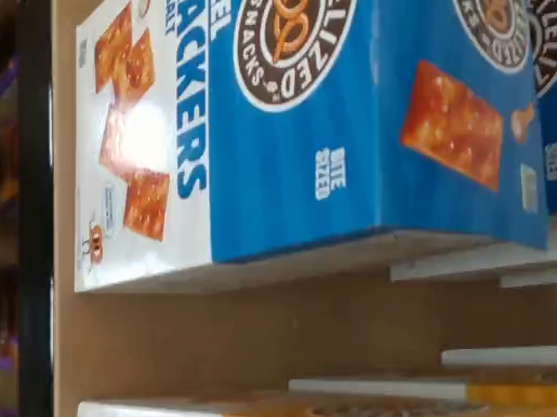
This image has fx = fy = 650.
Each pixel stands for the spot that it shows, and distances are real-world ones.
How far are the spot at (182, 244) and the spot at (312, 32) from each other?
approx. 9.0 cm

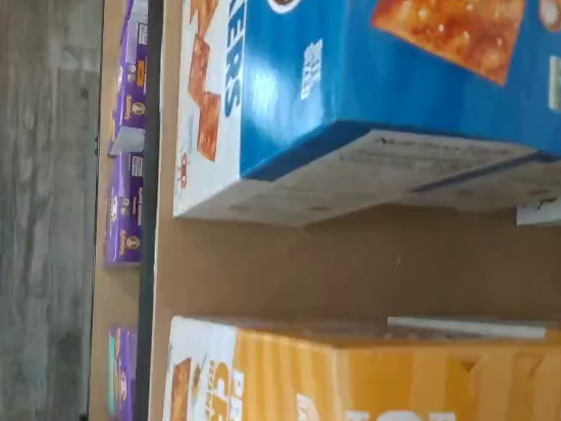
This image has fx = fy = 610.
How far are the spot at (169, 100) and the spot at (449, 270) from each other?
approx. 20.1 cm

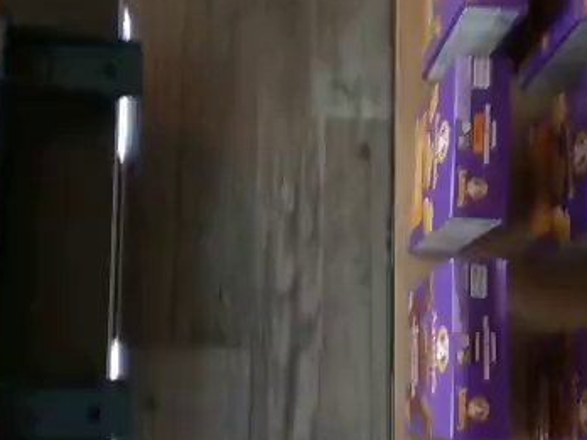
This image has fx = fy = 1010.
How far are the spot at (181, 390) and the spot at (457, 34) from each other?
approx. 44.5 cm

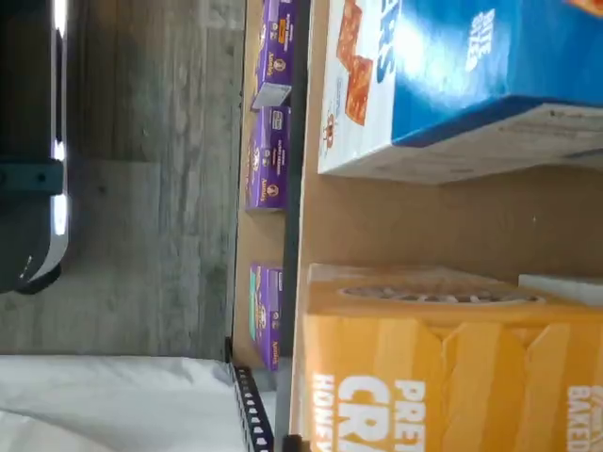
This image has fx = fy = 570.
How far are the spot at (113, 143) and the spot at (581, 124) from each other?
approx. 96.1 cm

